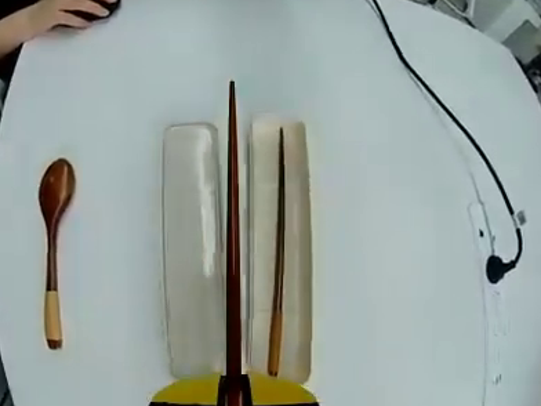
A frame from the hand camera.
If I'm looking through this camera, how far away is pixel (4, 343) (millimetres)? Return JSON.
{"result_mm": 173}
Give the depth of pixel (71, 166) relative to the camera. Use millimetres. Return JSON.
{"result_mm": 237}
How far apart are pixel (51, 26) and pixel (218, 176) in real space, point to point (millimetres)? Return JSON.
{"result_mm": 376}
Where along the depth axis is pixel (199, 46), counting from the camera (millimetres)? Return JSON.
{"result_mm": 313}
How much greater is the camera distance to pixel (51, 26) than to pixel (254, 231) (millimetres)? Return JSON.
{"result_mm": 39}
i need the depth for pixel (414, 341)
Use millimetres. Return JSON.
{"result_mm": 261}
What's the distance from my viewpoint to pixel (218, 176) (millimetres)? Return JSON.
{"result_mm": 265}
